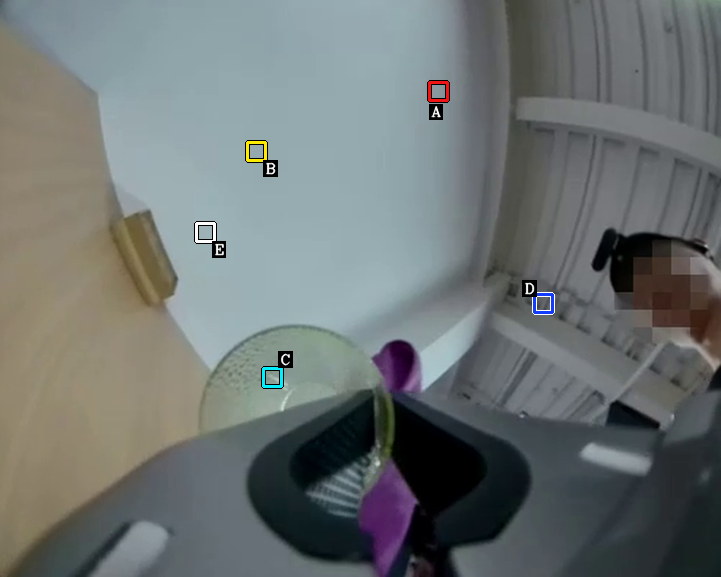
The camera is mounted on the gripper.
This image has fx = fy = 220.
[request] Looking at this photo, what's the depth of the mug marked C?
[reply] 12.1 centimetres
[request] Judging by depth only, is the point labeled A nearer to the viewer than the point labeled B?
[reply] No
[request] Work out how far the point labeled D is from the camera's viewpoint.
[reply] 144.8 centimetres
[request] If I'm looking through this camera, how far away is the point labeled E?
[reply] 55.1 centimetres
